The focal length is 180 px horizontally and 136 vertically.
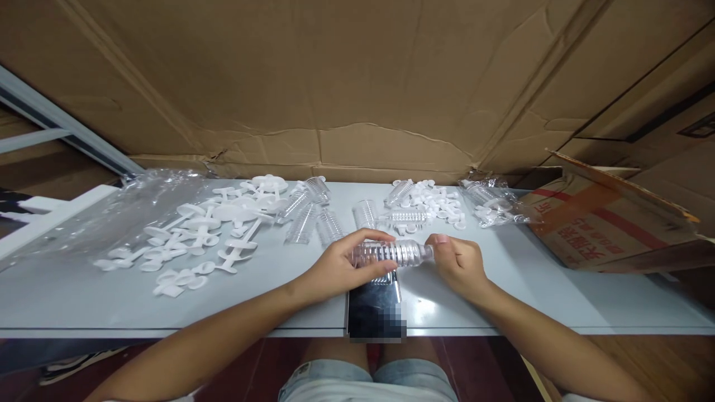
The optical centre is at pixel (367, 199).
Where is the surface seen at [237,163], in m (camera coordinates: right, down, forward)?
(-0.333, -0.121, 0.450)

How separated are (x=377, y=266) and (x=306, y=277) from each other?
84mm

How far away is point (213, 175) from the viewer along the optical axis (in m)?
0.479

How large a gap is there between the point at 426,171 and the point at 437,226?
20.1 centimetres

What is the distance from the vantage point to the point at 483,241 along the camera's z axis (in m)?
0.354

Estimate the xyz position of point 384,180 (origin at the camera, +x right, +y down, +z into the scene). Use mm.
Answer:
(45, -69, 483)

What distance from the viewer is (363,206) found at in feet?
1.246

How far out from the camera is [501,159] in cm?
43.0

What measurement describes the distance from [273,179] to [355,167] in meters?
0.205

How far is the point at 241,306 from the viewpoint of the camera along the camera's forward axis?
0.196 m

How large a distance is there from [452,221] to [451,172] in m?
0.190

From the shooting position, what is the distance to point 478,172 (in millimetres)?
467

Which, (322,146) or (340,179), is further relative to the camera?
(340,179)

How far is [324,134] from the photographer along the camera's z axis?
402mm

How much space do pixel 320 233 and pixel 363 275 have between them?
174mm

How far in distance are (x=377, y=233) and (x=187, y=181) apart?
0.504 m

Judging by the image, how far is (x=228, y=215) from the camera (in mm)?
352

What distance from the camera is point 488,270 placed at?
1.015 feet

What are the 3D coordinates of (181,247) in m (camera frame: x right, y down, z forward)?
(-0.329, 0.112, 0.312)
